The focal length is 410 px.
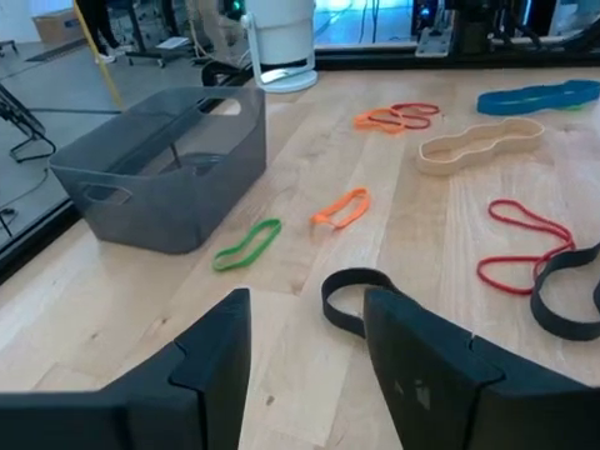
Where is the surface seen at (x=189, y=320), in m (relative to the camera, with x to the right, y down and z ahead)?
(-0.079, 0.068, 0.282)

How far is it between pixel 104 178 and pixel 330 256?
0.19 m

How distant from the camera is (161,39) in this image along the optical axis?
466.9cm

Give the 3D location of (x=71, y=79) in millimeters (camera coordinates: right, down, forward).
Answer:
(-2409, -1539, 4076)

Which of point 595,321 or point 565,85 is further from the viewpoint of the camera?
point 565,85

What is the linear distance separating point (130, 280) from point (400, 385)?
285mm

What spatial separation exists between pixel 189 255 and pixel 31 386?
146 mm

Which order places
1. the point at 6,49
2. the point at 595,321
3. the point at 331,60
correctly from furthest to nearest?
the point at 6,49 → the point at 331,60 → the point at 595,321

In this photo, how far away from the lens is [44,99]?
3651 mm

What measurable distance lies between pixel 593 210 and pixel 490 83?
31.8cm

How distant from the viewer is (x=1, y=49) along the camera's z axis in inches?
219.16

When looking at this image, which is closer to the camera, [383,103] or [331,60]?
[383,103]

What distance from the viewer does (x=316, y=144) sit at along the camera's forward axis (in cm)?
49.3

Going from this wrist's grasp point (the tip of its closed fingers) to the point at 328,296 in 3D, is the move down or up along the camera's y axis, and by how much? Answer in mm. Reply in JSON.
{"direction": "down", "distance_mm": 30}

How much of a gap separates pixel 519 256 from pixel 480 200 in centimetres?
7.6

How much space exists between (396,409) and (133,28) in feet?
17.41

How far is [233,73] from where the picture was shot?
0.70 m

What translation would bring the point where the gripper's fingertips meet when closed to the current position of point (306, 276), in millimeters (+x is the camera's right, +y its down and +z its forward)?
(4, 19, 201)

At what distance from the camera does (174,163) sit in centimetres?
48.2

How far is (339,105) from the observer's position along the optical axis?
1.928 feet

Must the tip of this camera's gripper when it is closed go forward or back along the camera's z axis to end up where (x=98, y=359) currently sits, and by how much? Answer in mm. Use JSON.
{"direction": "forward", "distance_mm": 149}

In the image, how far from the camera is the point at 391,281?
0.952 feet

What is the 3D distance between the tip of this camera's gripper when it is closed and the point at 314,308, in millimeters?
178

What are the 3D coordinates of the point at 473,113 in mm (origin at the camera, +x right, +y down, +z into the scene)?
(215, -140, 525)

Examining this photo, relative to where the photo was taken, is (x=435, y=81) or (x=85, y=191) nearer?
(x=85, y=191)

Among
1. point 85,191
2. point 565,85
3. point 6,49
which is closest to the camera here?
point 85,191

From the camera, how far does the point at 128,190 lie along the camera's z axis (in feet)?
1.00
